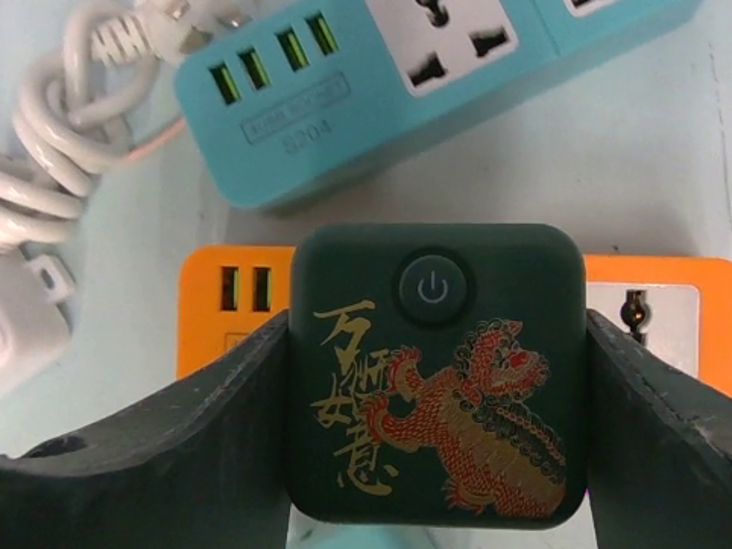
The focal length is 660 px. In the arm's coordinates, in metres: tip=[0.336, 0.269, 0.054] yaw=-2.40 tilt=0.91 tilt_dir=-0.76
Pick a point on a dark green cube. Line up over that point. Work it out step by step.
Dark green cube: at (438, 377)
Where the gripper would land: (438, 327)
Offset right in the picture ≈ 0.003 m
Offset up in the picture ≈ -0.004 m
Picture right, in the arm's axes = (cos(yaw), sin(yaw)) = (cos(-2.40), sin(-2.40)) = (-0.737, -0.675)
Picture up, in the arm's axes = (-sin(yaw), cos(yaw)) = (0.675, -0.737)
Move = offset right × picture right + offset up × picture up = 0.003 × (-0.737, -0.675) + (-0.004) × (0.675, -0.737) = (-0.005, 0.001) m
Goal = tip + move = (0.336, 0.269) + (-0.005, 0.001) = (0.331, 0.270) m
Distance to move = √((-0.005)² + 0.001²) = 0.005 m
Lined up before moving (within 0.02 m)? 0.005 < 0.02, so yes
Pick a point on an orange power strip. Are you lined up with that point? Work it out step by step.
Orange power strip: at (236, 276)
Where the gripper would land: (438, 327)
Offset right in the picture ≈ -0.058 m
Offset up in the picture ≈ 0.011 m
Picture right, in the arm's axes = (cos(yaw), sin(yaw)) = (cos(-2.40), sin(-2.40)) = (-0.737, -0.675)
Picture up, in the arm's axes = (-sin(yaw), cos(yaw)) = (0.675, -0.737)
Move = offset right × picture right + offset up × picture up = -0.058 × (-0.737, -0.675) + 0.011 × (0.675, -0.737) = (0.050, 0.031) m
Goal = tip + move = (0.336, 0.269) + (0.050, 0.031) = (0.386, 0.300) m
Distance to move = √(0.050² + 0.031²) = 0.059 m
Lined up (within 0.02 m)? 0.059 ≥ 0.02, so no
